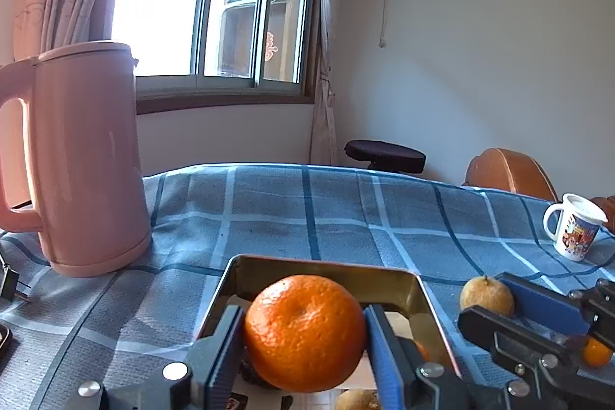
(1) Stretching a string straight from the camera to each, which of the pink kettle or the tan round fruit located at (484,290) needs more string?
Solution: the pink kettle
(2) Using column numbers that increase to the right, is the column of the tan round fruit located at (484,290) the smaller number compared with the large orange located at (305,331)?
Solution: no
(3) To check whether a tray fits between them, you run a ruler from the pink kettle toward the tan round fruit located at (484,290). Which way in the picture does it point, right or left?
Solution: right
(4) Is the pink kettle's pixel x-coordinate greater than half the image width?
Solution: no
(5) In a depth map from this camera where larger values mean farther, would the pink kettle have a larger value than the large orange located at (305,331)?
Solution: yes
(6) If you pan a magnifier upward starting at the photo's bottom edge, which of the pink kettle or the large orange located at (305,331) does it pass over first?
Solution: the large orange
